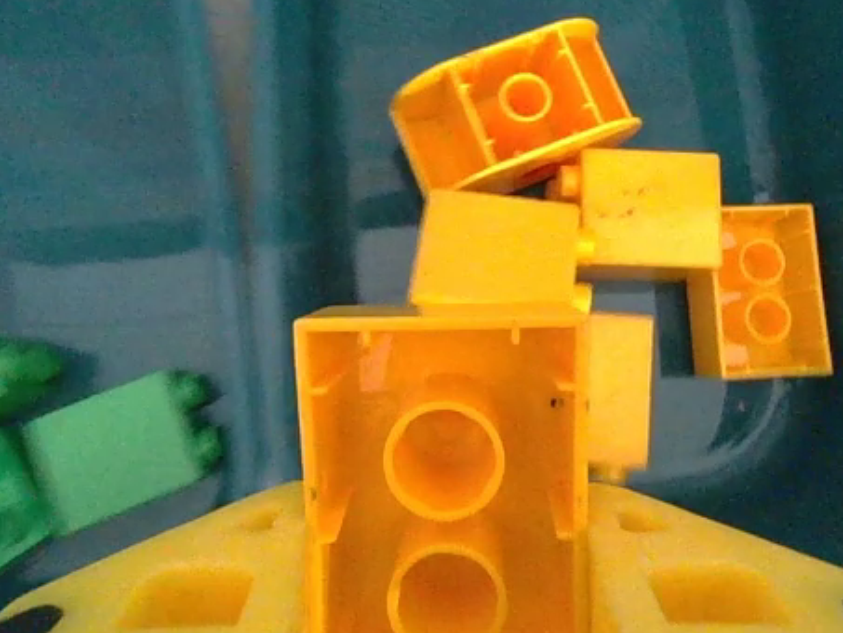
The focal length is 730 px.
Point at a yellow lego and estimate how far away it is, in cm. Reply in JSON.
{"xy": [650, 205], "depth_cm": 19.5}
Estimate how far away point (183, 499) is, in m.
0.20
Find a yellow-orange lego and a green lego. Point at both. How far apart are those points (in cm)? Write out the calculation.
Yellow-orange lego: pixel (510, 108), depth: about 19.3 cm
Green lego: pixel (121, 447), depth: about 19.2 cm
Gap across the image: about 13.6 cm
Depth gap = 19.3 - 19.2 = 0.1 cm
Straight-line distance = sqrt(gap across the image^2 + depth gap^2) = sqrt(13.6^2 + 0.1^2) = 13.6 cm
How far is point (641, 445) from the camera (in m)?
0.19
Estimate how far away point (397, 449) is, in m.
0.08
